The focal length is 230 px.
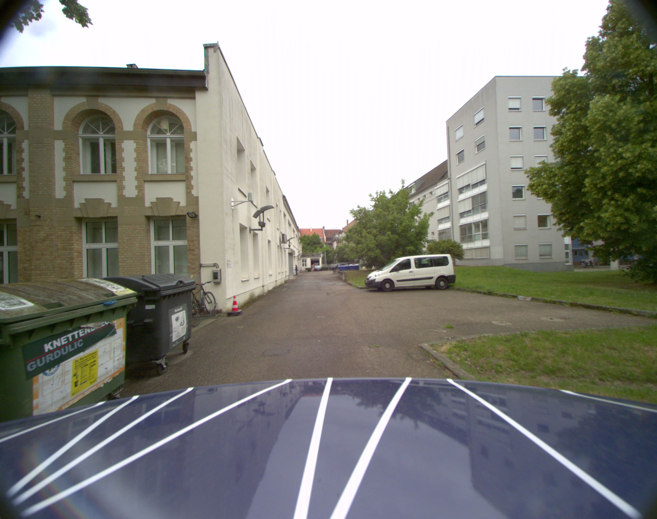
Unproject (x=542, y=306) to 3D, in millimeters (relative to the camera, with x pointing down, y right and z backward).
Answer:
(1534, 7053, -7562)

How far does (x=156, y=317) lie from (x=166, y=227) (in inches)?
248

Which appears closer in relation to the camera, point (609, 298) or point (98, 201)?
point (98, 201)

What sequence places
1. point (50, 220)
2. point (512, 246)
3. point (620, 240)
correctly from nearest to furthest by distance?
1. point (50, 220)
2. point (620, 240)
3. point (512, 246)

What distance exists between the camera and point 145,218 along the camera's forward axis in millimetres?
7494

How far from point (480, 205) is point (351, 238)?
15559 millimetres

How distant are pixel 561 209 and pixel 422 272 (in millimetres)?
7170

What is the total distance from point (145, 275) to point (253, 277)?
4.22m

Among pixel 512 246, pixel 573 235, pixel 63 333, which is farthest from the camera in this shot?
pixel 512 246

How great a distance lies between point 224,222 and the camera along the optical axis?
7.77m

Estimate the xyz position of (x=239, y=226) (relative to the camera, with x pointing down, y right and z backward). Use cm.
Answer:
(-130, -351, -921)

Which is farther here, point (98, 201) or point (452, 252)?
point (452, 252)

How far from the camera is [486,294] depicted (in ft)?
32.6

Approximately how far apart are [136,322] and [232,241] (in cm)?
567

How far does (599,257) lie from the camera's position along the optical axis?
10283 mm

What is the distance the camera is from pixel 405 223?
19145 mm

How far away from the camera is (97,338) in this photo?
2226mm

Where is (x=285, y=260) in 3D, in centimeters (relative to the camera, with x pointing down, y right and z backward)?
(13, -471, -2576)

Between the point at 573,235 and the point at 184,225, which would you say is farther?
the point at 573,235

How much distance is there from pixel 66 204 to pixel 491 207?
31.4 meters

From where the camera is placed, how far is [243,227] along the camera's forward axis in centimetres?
972

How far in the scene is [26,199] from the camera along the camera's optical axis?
7.30 m

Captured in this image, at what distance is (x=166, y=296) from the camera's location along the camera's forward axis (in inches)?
134
